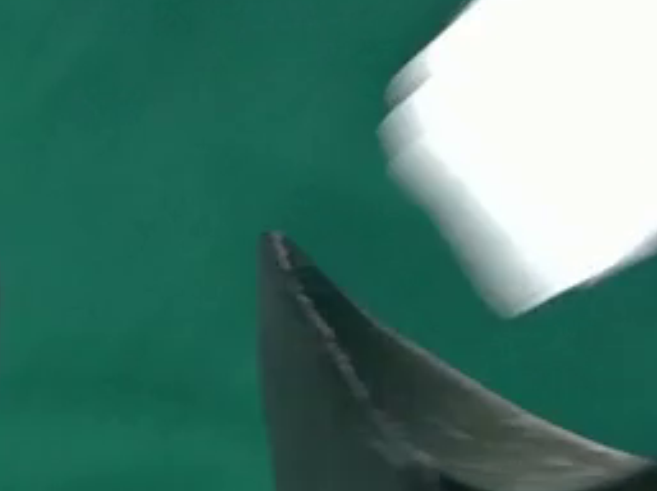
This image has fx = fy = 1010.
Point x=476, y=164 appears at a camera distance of 0.211 meters.
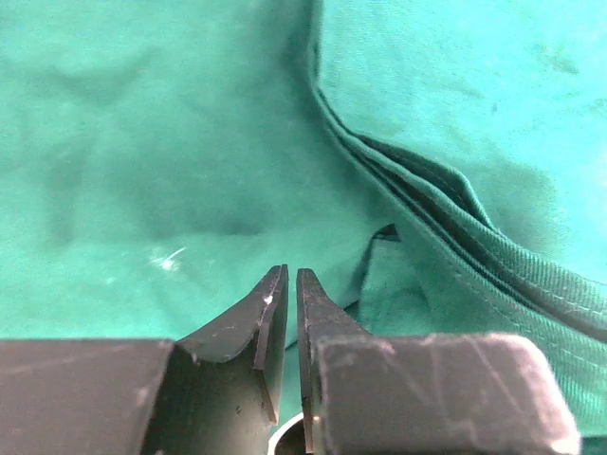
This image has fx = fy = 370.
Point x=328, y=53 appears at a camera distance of 0.136 meters.
